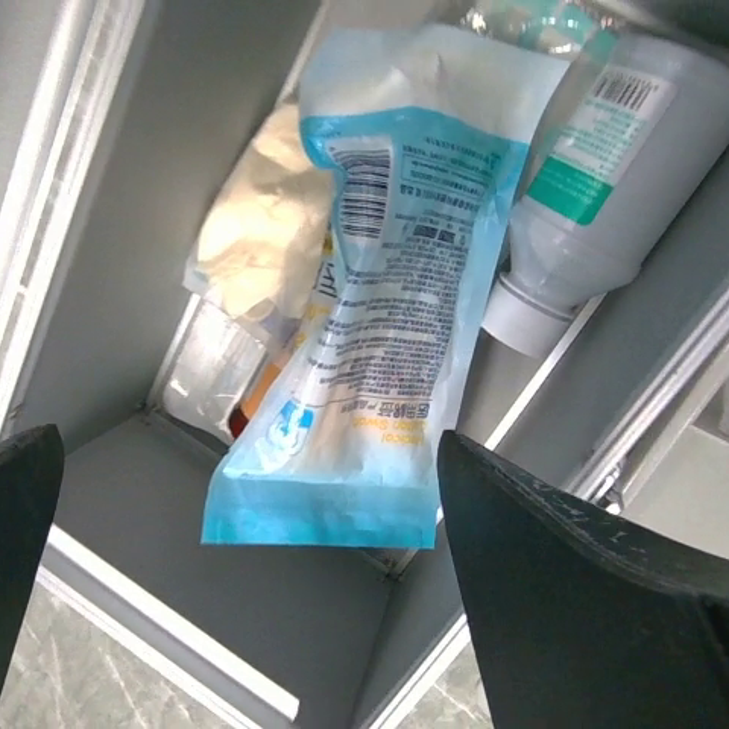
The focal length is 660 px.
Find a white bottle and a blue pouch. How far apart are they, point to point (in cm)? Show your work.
White bottle: at (605, 167), depth ~ 19.6 cm
Blue pouch: at (377, 304), depth ~ 21.1 cm
Offset across the image ~ 7.7 cm
Depth offset = 21.1 - 19.6 = 1.5 cm
Distance = sqrt(offset across the image**2 + depth offset**2) = sqrt(7.7**2 + 1.5**2) = 7.8 cm
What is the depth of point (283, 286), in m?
0.25
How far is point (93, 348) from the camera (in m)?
0.25
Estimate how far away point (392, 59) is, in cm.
19.1
